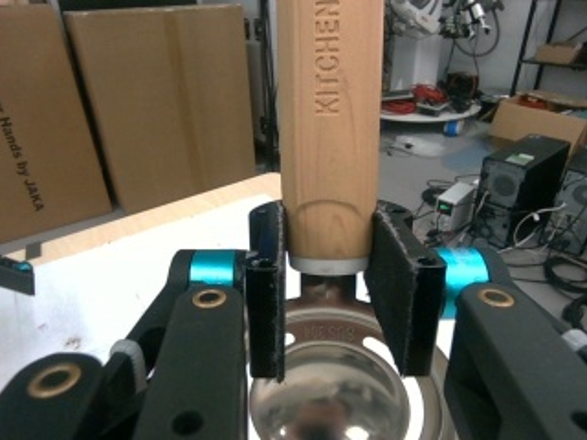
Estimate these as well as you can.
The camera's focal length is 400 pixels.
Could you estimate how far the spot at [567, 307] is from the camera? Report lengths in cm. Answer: About 125 cm.
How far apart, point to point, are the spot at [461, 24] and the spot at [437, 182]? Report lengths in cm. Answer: 110 cm
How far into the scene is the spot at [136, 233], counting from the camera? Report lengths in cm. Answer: About 59 cm from the camera.
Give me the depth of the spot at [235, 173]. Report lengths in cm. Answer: The depth is 219 cm.
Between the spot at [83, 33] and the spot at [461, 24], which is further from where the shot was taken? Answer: That's the spot at [461, 24].
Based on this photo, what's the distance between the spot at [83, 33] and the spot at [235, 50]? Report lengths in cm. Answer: I get 67 cm.
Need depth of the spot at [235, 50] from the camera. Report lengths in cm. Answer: Around 192 cm.
